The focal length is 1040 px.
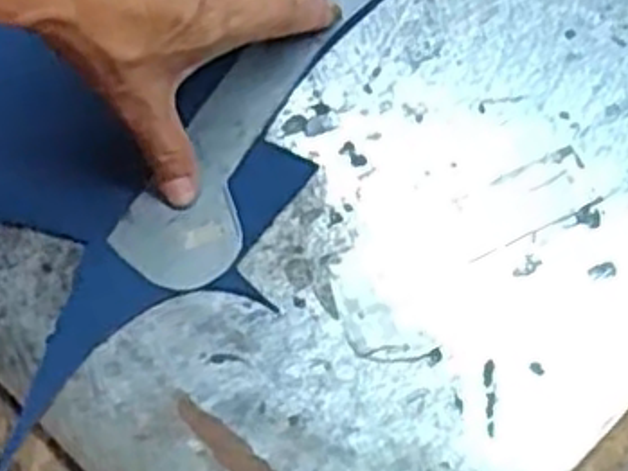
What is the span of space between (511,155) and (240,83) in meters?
0.14

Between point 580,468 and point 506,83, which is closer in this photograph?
point 580,468

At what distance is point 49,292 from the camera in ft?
1.60

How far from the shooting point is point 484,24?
513 millimetres

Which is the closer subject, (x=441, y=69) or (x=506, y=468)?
(x=506, y=468)

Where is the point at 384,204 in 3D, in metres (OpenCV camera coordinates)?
(0.033, -0.015, 0.486)

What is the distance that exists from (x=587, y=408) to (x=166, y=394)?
181mm

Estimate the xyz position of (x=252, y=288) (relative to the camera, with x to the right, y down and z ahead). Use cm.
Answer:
(-2.7, 2.4, 47.7)

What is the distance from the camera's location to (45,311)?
0.48 metres

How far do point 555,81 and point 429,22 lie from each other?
2.75 inches

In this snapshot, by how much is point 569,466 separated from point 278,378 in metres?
0.13

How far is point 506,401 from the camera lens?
0.44m

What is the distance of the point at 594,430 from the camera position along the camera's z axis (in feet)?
1.42

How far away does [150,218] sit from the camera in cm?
48.9

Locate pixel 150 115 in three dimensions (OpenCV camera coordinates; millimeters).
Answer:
(-70, -52, 451)

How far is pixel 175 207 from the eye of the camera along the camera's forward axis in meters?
0.49

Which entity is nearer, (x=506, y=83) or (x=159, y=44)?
(x=159, y=44)

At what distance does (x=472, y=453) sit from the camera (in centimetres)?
43.7

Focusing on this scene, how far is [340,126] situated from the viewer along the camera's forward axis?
504 millimetres

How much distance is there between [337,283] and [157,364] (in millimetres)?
86

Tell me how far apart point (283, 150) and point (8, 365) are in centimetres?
15.7
